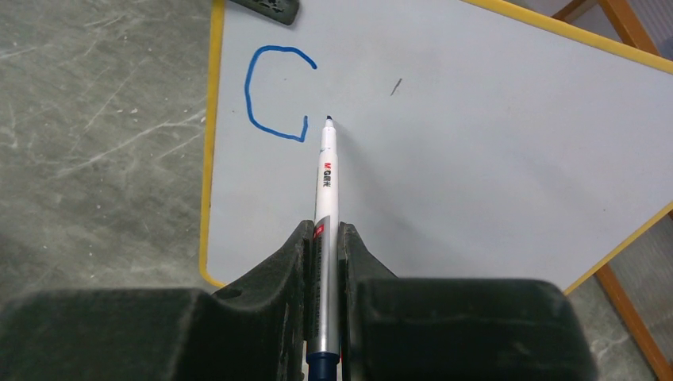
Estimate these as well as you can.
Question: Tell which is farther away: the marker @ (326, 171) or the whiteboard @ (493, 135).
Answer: the whiteboard

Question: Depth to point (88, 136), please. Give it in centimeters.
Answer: around 34 centimeters

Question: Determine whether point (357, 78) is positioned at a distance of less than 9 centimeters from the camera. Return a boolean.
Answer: false

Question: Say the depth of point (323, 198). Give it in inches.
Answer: around 6 inches

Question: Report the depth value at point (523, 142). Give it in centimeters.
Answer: around 23 centimeters

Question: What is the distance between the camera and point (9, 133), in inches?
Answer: around 13 inches

